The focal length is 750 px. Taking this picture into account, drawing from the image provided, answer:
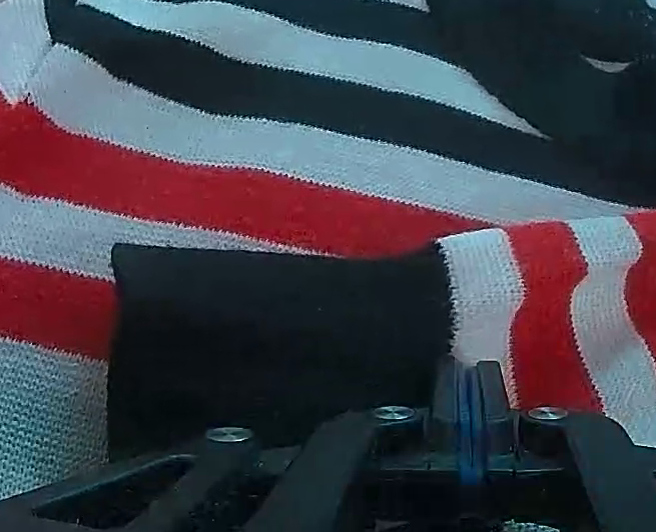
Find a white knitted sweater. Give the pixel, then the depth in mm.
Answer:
(260, 148), 181 mm

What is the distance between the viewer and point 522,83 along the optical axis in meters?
0.219

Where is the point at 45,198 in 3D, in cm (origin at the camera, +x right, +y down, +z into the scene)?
(-6.3, -1.4, 15.8)

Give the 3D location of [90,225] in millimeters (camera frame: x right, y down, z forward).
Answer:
(-51, -8, 156)

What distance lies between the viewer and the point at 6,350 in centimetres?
13.7

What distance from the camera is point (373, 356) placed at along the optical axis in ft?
0.477

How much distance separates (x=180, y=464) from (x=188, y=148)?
0.328 feet

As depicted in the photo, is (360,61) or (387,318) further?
(360,61)

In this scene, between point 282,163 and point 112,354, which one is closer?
point 112,354

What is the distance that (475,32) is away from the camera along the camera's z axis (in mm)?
227

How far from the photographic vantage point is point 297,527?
0.251 feet

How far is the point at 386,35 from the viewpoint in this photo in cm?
21.8

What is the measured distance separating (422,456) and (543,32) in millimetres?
177

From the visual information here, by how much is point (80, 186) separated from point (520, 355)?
10.2cm

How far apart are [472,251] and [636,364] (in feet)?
0.149

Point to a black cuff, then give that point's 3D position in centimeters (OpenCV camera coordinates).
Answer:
(269, 339), at (-1.1, 1.4, 14.3)

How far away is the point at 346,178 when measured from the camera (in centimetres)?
18.2

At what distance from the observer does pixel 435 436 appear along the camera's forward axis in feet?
0.357

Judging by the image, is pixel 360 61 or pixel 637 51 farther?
pixel 637 51
